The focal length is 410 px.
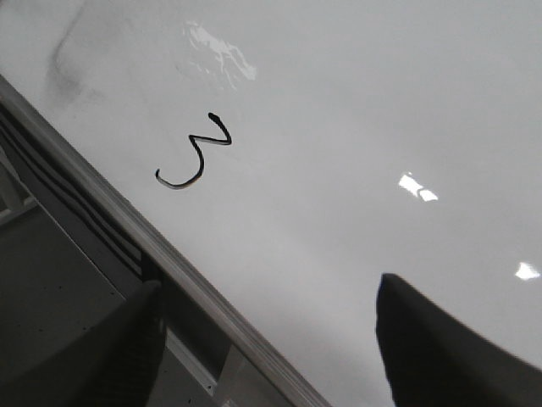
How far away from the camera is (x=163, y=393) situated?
101.5 cm

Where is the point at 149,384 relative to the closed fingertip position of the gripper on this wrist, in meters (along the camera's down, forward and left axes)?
(0.013, -0.019, 0.030)

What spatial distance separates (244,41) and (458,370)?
264 millimetres

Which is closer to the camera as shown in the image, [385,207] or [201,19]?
[385,207]

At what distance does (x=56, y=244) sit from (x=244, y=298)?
106.2 cm

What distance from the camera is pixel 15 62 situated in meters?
0.385

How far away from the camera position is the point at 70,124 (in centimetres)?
36.3

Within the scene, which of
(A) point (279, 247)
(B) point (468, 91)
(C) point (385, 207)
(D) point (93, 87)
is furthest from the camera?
(D) point (93, 87)

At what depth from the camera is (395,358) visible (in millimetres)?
101

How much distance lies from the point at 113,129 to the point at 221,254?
14.0 cm

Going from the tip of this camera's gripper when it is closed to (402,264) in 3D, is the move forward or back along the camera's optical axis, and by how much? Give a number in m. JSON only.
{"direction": "forward", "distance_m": 0.137}

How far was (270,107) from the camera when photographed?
0.285 m

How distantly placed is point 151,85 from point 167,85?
15mm

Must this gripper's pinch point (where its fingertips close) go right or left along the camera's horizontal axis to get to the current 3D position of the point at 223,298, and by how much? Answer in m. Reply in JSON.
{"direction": "left", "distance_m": 0.039}

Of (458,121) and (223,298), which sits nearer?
(458,121)

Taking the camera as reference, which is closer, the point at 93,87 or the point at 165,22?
the point at 165,22

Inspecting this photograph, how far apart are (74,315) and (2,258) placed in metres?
0.270

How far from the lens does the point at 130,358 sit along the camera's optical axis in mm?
86

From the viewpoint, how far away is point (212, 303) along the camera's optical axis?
12.34 inches

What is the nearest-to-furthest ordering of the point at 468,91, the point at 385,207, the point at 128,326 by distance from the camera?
the point at 128,326 < the point at 468,91 < the point at 385,207

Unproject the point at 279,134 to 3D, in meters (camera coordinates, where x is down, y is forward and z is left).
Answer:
(-0.041, 0.283, -0.004)

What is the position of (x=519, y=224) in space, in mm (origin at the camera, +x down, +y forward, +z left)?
(16, 226, -132)

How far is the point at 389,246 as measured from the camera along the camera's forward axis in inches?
10.12

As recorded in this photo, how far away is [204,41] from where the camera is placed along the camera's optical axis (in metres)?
0.304

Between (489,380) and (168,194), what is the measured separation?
0.286 metres

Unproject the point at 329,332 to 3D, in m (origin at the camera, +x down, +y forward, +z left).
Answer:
(0.092, 0.278, -0.036)

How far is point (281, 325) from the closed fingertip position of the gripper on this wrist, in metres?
0.186
